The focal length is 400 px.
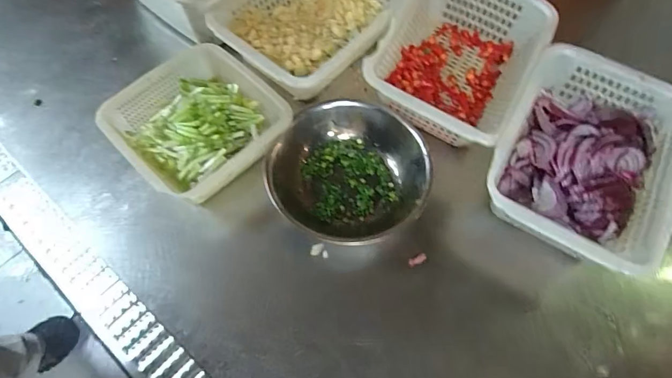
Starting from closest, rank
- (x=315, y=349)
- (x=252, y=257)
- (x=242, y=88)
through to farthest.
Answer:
(x=315, y=349) → (x=252, y=257) → (x=242, y=88)

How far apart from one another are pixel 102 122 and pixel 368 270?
0.349m

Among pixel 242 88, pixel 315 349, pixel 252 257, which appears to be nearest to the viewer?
pixel 315 349

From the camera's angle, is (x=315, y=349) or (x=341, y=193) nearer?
(x=315, y=349)

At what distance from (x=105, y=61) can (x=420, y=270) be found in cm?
53.0

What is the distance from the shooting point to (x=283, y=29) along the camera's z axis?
0.580m

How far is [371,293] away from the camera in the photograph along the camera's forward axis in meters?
0.442

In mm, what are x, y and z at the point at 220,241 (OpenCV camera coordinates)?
(-136, 62, 472)

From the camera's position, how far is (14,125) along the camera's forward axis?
535mm

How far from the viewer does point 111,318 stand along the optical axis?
3.876 feet

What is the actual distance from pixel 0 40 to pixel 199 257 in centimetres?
49.1

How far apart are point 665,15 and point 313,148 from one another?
0.837 meters

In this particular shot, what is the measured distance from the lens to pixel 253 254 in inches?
18.32

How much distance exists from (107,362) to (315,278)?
0.996 metres

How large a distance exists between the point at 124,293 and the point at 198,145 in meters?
0.961

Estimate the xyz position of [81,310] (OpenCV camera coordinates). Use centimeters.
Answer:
(-76.1, 36.4, 119.7)

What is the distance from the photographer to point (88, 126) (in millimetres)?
534

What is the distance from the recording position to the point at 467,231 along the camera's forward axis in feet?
1.742

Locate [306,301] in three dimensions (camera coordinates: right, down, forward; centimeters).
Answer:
(-3.3, 12.4, 44.0)

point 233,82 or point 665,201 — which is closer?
point 665,201

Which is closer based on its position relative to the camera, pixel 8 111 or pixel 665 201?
pixel 665 201

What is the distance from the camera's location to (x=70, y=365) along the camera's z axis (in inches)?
43.63

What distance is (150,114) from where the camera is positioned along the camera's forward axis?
507mm
